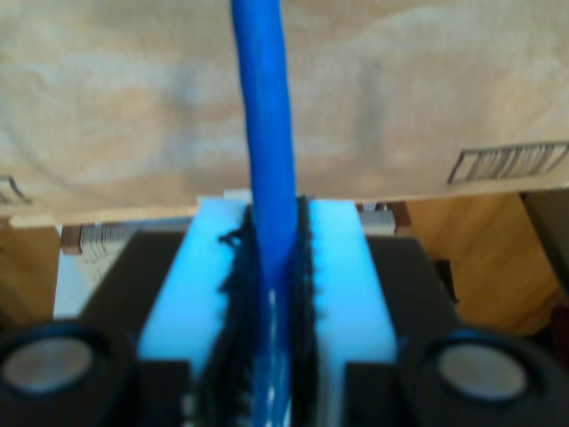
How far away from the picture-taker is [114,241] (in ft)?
4.276

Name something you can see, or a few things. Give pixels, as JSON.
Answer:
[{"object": "cable", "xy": [264, 107]}]

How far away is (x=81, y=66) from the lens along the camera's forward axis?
0.276m

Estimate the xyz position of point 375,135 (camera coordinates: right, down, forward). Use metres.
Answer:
(0.052, -0.046, 0.330)

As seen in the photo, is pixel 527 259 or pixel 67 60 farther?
pixel 527 259

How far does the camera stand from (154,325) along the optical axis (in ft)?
0.232

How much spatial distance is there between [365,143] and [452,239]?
6.451 ft

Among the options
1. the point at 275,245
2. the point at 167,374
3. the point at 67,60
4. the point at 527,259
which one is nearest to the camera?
the point at 167,374

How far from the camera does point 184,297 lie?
7.7 centimetres

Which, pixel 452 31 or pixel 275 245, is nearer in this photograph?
pixel 275 245

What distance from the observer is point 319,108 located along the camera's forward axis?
311 millimetres

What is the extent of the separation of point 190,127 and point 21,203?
0.412 feet

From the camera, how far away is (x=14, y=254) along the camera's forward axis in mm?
2000

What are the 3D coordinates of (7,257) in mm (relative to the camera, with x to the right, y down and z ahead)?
(-1045, 169, 2011)

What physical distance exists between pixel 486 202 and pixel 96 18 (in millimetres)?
1918

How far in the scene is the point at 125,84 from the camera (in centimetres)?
28.6

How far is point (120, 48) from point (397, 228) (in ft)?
3.686

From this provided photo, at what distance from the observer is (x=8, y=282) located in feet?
7.050
